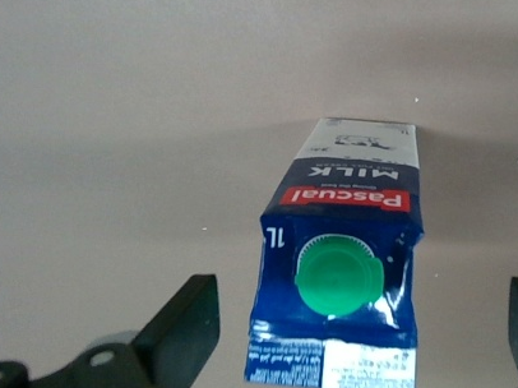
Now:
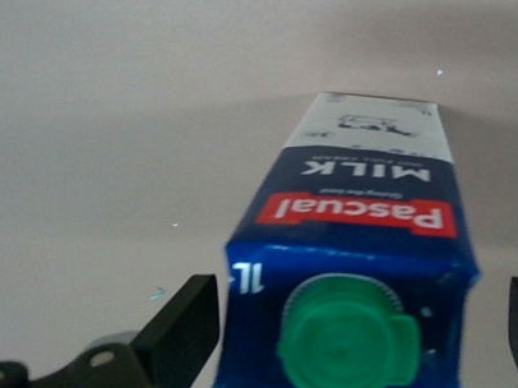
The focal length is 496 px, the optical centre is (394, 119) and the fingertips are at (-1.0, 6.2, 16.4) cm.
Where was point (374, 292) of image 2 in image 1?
[356, 245]
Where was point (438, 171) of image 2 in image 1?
[405, 173]
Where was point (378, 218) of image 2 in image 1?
[359, 201]
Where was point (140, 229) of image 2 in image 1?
[176, 232]
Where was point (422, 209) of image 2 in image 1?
[389, 195]
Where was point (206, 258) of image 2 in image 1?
[228, 255]
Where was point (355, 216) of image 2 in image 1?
[344, 199]
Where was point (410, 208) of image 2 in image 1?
[381, 195]
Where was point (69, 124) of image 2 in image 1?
[121, 147]
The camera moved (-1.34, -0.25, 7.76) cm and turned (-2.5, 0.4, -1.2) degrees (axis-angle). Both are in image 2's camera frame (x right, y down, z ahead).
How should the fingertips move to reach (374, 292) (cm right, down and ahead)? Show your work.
Same point in image 1: (356, 245)
Lens distortion: small
Without the rotation = (356, 245) rotated by (2.5, -0.4, 1.2) degrees = (351, 221)
Shift in y = 221 - 292 = -71 px
Pixels from centre = 221 - 119 = 102 px
Depth = (focal length * move down - pixels from centre * move ahead) / shift = (496 * (-0.25) - 102 * 7.76) / (-71) = (-124 - 791.52) / (-71) = -915.52 / (-71) = 12.9 cm
Right of the camera = (x - centre x) * depth / focal length = (374 - 394) * 12.9 / 496 = -0.5 cm
Down from the camera = (y - centre y) * depth / focal length = (292 - 119) * 12.9 / 496 = 4.5 cm
From the fingertips = (right, down, depth) - fingertips = (-0.5, 4.5, 12.9) - (-1.0, 6.2, 16.4) = (0.5, -1.7, -3.5) cm
Would closing now pinch that exact spot? no
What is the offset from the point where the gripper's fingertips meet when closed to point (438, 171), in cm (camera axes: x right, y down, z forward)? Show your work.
Same point in image 1: (405, 173)
Lens distortion: small
Without the rotation = (405, 173) rotated by (2.5, -0.4, 1.2) degrees = (401, 151)
Shift in x = 401 - 438 = -37 px
Pixels from centre = 401 - 394 = 7 px
Depth = (focal length * move right - pixels from centre * move ahead) / shift = (496 * (-1.34) - 7 * 7.76) / (-37) = (-664.64 - 54.32) / (-37) = -718.96 / (-37) = 19.4 cm
Right of the camera = (x - centre x) * depth / focal length = (438 - 394) * 19.4 / 496 = 1.7 cm
Down from the camera = (y - centre y) * depth / focal length = (171 - 119) * 19.4 / 496 = 2.0 cm
From the fingertips = (right, down, depth) - fingertips = (1.7, 2.0, 19.4) - (-1.0, 6.2, 16.4) = (2.7, -4.2, 3.0) cm
Would closing now pinch that exact spot? no
